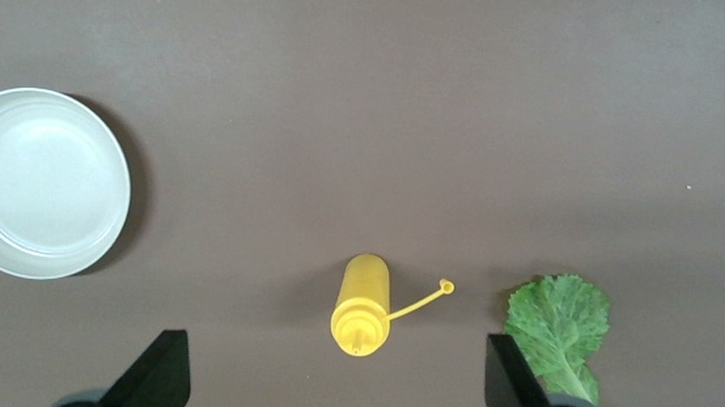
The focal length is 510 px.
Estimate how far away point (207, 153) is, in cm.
53.4
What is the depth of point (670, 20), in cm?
51.0
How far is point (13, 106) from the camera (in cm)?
51.9
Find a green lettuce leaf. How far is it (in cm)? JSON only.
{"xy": [556, 322], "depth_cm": 52.4}
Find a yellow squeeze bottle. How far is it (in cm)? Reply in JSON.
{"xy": [361, 316], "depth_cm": 39.6}
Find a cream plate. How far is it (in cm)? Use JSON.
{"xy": [41, 178], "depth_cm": 53.5}
